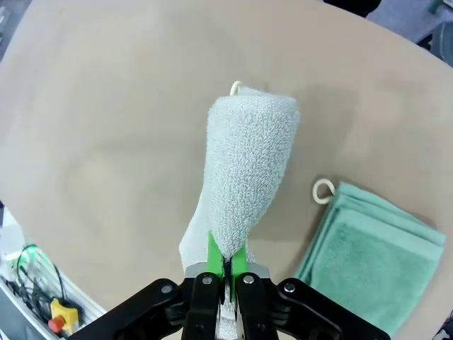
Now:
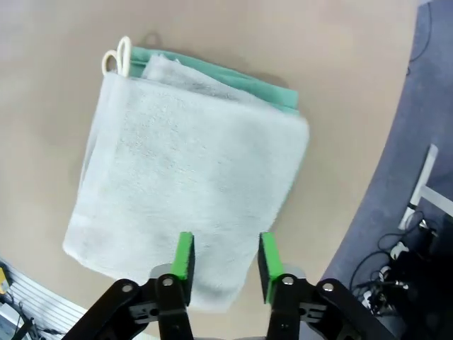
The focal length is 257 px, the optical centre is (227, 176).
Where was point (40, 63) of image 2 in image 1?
hidden
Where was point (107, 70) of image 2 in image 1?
[318, 197]
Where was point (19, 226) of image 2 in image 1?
hidden
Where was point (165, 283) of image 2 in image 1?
on the gripper
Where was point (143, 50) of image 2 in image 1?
[356, 188]
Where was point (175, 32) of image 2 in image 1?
[376, 176]
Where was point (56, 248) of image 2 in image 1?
hidden
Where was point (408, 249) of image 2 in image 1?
[448, 336]
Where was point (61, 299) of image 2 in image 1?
out of view
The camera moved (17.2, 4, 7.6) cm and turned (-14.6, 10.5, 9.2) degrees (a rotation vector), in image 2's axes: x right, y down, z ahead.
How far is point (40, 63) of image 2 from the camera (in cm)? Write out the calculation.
Match in image 1: hidden, so can't triangulate
Estimated depth ≈ 22.5 cm
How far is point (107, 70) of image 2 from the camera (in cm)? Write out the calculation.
Match in image 1: (318, 197)
Lens distortion: too large to triangulate
Estimated depth ≈ 22.6 cm
